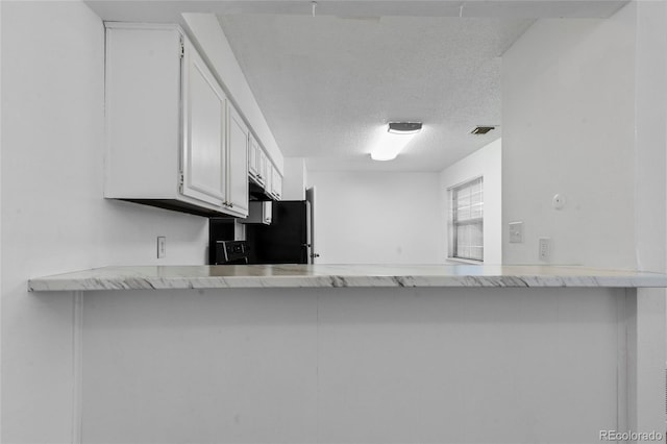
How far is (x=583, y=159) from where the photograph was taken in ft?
5.21

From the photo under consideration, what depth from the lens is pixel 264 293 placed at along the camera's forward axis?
4.04ft

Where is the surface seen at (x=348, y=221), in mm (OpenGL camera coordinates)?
(258, 9, -6797)

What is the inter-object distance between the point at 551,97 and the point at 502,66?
67cm

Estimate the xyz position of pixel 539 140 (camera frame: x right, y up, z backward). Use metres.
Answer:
(1.00, 0.40, -1.93)

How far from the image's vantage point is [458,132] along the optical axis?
4.17 metres

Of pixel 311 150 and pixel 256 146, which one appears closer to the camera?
pixel 256 146

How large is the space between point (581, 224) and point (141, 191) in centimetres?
168

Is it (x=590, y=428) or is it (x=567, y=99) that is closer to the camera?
(x=590, y=428)

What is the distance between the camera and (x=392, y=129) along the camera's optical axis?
3.85 m

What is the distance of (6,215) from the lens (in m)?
0.94

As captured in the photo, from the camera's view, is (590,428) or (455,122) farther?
(455,122)

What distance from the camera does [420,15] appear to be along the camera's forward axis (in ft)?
4.36

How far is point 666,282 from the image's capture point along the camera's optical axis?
1079 millimetres

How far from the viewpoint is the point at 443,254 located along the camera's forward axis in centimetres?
655

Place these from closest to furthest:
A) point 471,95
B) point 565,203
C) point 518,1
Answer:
point 518,1, point 565,203, point 471,95

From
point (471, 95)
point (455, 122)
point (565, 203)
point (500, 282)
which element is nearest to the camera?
point (500, 282)

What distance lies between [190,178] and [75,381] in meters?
0.77

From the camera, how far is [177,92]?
1.46 meters

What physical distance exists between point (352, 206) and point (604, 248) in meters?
5.42

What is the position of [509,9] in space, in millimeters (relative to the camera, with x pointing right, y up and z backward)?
(573, 692, -1298)

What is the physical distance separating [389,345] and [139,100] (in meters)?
1.20

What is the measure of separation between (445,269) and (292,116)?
2.66m
